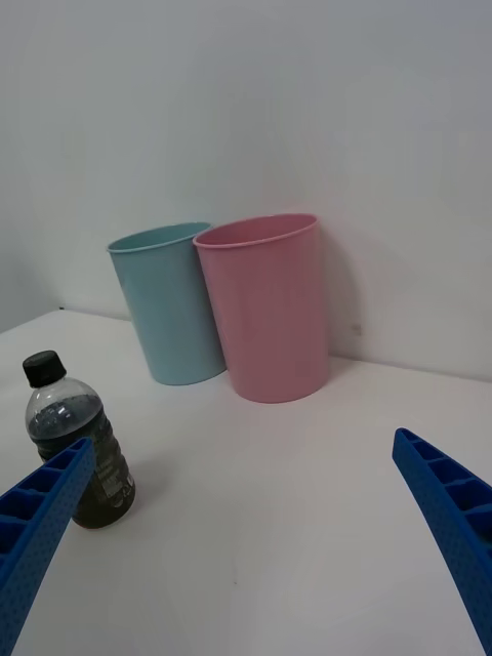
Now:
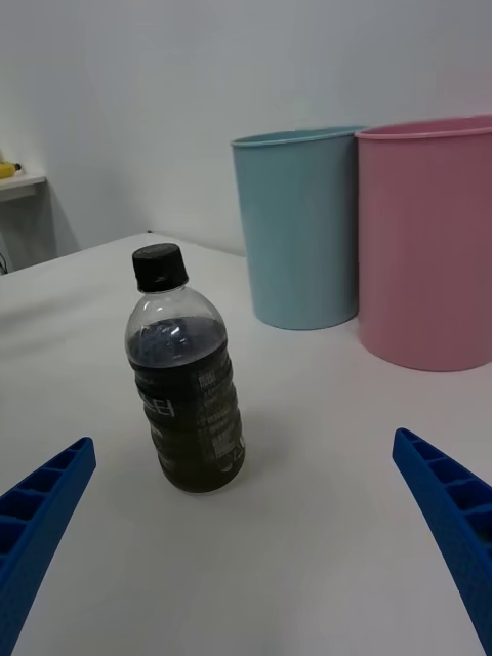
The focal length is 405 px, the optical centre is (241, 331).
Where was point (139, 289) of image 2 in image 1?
[31, 386]
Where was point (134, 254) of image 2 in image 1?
[24, 363]
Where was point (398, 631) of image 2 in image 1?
[231, 586]
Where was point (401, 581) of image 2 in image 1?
[237, 555]
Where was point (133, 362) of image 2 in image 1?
[33, 438]
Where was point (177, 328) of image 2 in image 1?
[63, 408]
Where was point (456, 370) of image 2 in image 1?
[297, 399]
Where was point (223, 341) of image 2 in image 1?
[99, 410]
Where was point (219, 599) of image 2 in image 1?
[114, 596]
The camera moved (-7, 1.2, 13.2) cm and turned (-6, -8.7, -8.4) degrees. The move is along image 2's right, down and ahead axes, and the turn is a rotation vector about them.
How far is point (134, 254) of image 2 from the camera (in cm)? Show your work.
Match in image 1: (24, 363)
Lens distortion: small
Corrected for the turn = (24, 363) rotated by (6, 8.7, 8.4) degrees = (98, 294)
Parallax in y = 294 − 254 = 40 px
Pixels from centre = 294 − 331 = -37 px
Depth = (focal length × move down − pixels from centre × move ahead) ÷ parallax = (405 × 1.2 − (-37) × 13.2) ÷ 40 = (486 − (-488.4)) ÷ 40 = 974.4 ÷ 40 = 24.4 cm
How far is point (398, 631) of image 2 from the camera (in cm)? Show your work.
Match in image 1: (231, 586)
Lens distortion: too large to triangulate
Depth by eye ≈ 21.4 cm
